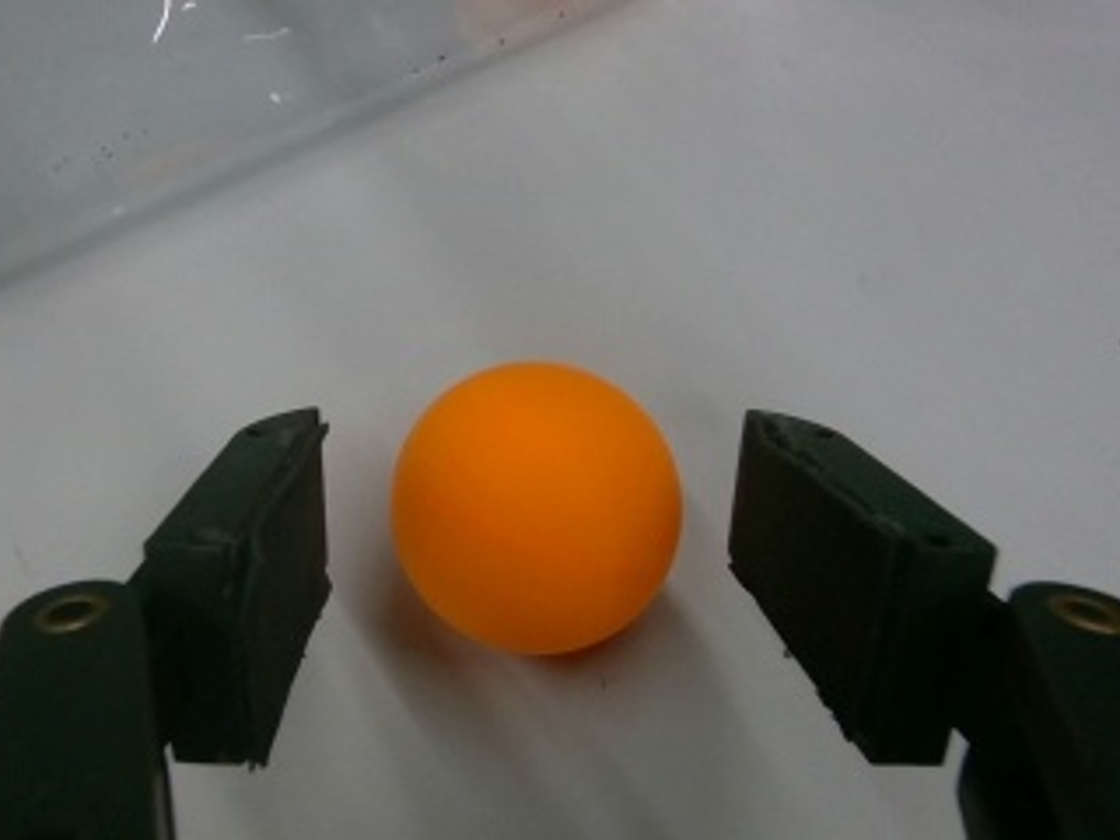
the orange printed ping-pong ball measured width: 1.5 in
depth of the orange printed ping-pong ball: 3.5 in
